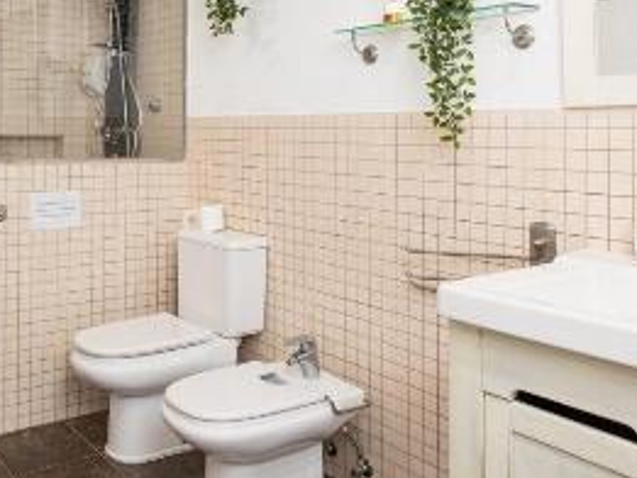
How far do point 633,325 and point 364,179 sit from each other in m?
1.20

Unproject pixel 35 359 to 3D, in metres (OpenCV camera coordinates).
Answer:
(-1.13, 0.47, 2.76)

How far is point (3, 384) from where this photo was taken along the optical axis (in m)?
2.69

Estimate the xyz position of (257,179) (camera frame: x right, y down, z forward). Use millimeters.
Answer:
(-251, -241, 2761)

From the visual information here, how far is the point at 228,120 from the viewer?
285 centimetres

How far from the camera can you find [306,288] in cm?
264

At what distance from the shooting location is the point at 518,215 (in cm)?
201

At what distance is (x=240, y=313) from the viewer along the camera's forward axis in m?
2.74

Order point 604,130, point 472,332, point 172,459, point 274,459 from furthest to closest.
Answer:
point 172,459
point 274,459
point 604,130
point 472,332

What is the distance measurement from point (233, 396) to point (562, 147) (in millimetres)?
1108

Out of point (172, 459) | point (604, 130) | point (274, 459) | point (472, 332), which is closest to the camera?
point (472, 332)

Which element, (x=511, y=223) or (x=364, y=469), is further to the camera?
(x=364, y=469)

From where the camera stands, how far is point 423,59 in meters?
2.06

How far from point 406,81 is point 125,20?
4.75 ft

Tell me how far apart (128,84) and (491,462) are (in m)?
2.18

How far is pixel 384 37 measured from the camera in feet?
7.37

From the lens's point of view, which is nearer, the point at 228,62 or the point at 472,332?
the point at 472,332

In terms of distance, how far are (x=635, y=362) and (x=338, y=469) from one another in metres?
1.52

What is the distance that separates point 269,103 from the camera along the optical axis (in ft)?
8.79

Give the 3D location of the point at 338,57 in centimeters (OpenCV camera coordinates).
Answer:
(6, -63, 240)

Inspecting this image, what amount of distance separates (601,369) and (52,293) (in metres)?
2.07

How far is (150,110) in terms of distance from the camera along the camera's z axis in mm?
3036

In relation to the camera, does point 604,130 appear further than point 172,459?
No
